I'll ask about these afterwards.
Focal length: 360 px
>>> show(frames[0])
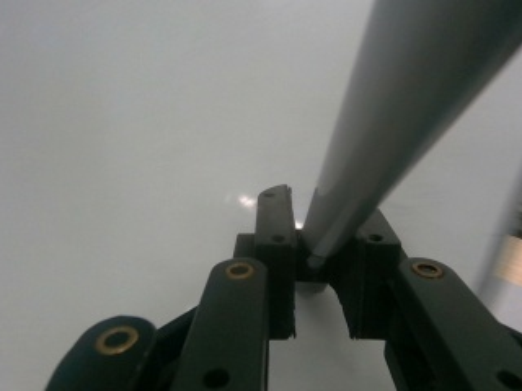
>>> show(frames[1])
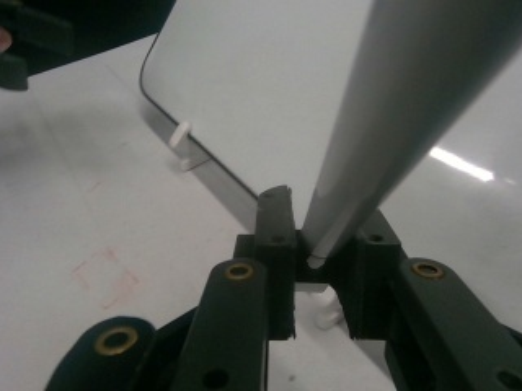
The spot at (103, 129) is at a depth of 35.8cm.
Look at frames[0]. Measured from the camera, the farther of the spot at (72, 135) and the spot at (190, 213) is the spot at (72, 135).
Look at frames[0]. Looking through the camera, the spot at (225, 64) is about 16.6cm away.
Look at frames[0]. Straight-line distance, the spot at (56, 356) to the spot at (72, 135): 10.6cm.
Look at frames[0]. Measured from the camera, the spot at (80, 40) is 21.5cm away.
